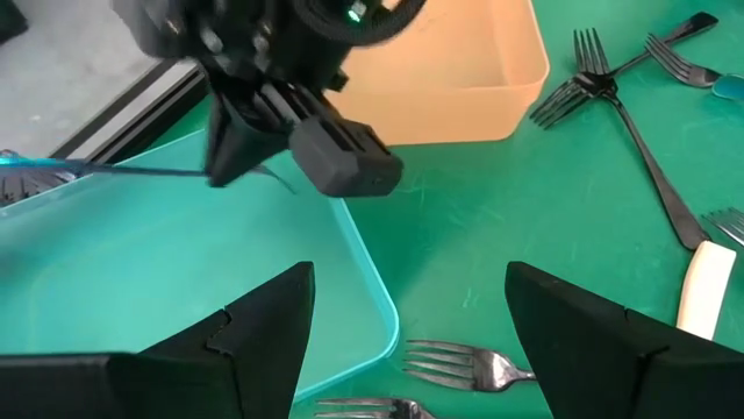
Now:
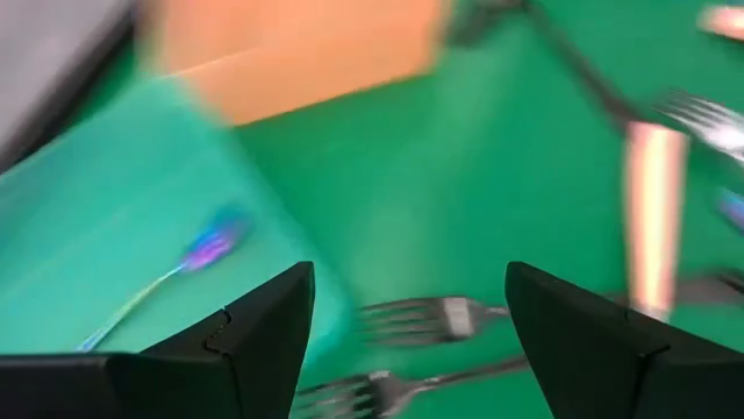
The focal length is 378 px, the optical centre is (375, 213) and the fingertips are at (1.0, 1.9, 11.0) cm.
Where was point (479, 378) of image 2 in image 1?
out of view
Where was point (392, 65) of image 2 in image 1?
[487, 129]
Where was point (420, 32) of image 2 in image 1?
[524, 109]
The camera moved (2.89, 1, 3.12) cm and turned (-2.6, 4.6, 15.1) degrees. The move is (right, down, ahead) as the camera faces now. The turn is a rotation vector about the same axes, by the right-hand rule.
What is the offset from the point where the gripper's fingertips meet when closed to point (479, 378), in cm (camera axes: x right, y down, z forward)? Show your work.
In image 1: out of view, so can't triangulate
Depth by eye: about 19.8 cm
Right of the camera = (x - centre x) * depth / focal length = (479 - 375) * 19.8 / 378 = 5.4 cm
Down from the camera = (y - centre y) * depth / focal length = (378 - 213) * 19.8 / 378 = 8.6 cm
Offset = (right, down, depth) - fingertips = (5.4, 8.6, 19.8) - (1.0, 1.9, 11.0) = (4.4, 6.7, 8.8) cm
Is that point where the fingertips would close? no
